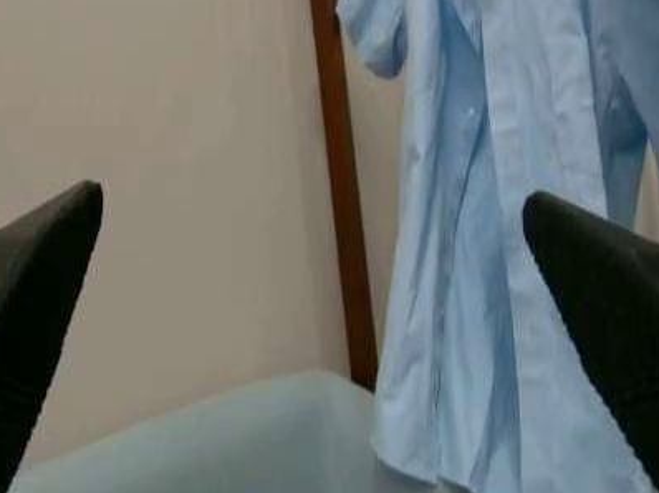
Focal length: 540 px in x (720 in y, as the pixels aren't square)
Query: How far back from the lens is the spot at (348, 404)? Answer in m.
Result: roughly 0.798 meters
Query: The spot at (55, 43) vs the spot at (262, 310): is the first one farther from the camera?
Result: no
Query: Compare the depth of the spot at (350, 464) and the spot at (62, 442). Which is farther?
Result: the spot at (350, 464)
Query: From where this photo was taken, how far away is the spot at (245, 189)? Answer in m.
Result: roughly 0.848 meters
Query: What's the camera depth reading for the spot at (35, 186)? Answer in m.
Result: roughly 0.604 meters
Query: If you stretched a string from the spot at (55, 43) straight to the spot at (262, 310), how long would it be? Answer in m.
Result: roughly 0.423 meters
